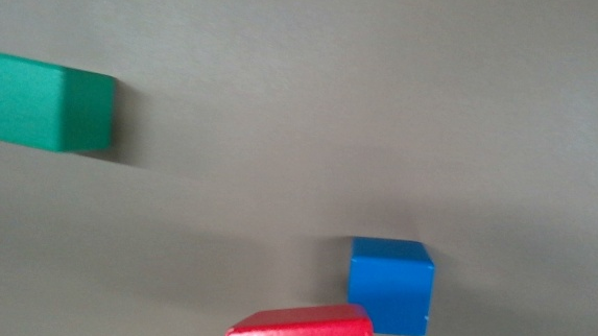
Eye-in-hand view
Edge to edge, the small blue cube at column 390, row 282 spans 49 mm.
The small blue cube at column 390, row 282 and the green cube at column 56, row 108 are 216 mm apart.
